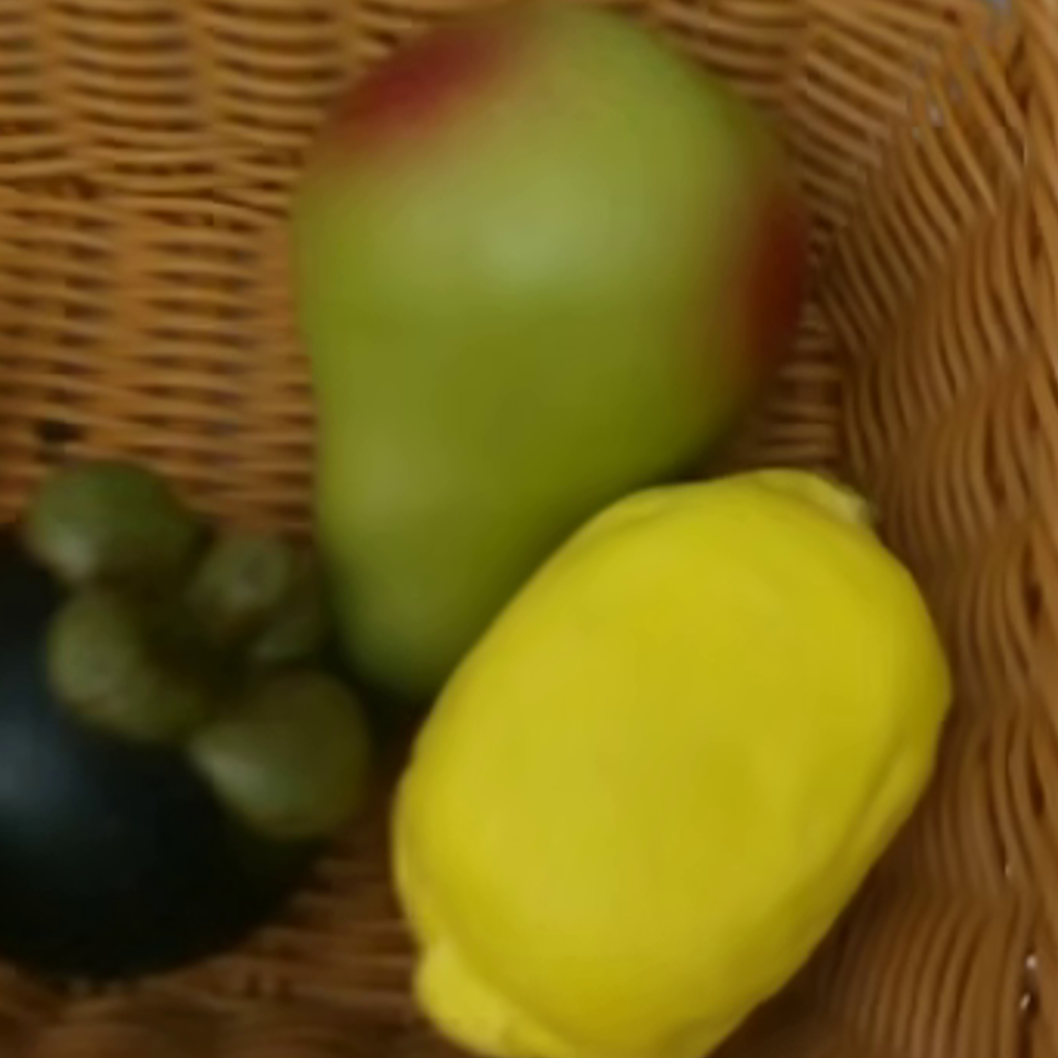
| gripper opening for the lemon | 5.8 centimetres. |
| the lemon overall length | 8.9 centimetres. |
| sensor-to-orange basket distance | 31.4 centimetres. |
